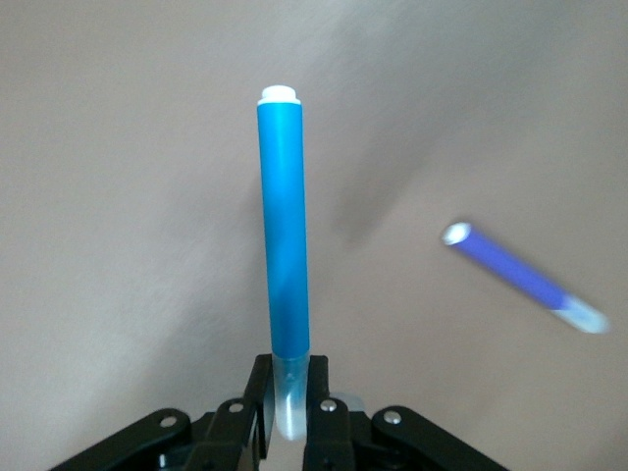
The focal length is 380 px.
- From where this photo was taken, how far away is the blue marker at 461,235? Write numbers in words.
- Twenty-four centimetres.
- Is the breadth of the blue marker at 461,235 smaller than 2.9 centimetres? Reply YES or NO.
- YES.
